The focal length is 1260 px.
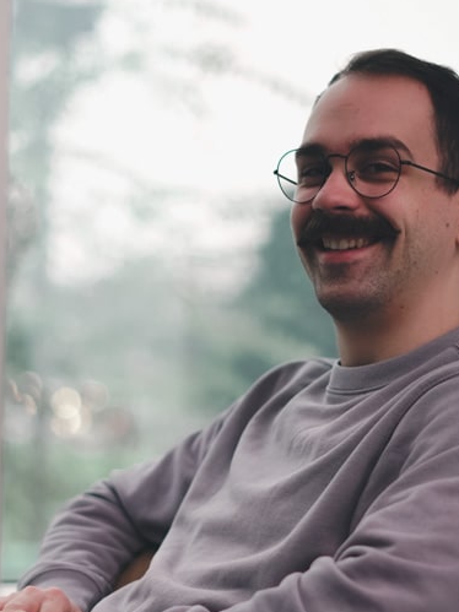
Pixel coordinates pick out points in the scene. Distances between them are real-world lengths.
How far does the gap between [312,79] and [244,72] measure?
0.15 metres

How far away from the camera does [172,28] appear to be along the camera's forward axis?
2.66m

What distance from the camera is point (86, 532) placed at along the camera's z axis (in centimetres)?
189

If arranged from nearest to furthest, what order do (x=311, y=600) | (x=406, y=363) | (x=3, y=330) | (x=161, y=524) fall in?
(x=311, y=600) < (x=406, y=363) < (x=161, y=524) < (x=3, y=330)

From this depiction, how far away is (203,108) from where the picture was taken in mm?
2678

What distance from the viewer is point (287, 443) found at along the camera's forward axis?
1.72 metres

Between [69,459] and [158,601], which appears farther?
[69,459]

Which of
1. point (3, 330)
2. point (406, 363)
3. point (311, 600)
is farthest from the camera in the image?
point (3, 330)

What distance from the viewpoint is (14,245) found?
2.58 meters

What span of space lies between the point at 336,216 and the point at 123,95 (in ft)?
3.65

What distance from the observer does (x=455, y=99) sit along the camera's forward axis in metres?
1.66

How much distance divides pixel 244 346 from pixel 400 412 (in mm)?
1259

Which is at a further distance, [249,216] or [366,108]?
[249,216]

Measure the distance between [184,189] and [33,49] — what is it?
0.42 m

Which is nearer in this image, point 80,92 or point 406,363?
point 406,363

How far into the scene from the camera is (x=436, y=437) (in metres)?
1.33

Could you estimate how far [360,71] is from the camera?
1.70 m

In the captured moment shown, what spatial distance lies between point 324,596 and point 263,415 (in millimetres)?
667

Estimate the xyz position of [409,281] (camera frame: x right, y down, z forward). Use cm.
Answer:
(23, -3, 161)

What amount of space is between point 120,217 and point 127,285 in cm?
14

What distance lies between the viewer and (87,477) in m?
2.60

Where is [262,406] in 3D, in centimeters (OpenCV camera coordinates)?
(5, 15, 188)

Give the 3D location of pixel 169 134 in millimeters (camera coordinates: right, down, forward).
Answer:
(-125, -357, 2661)
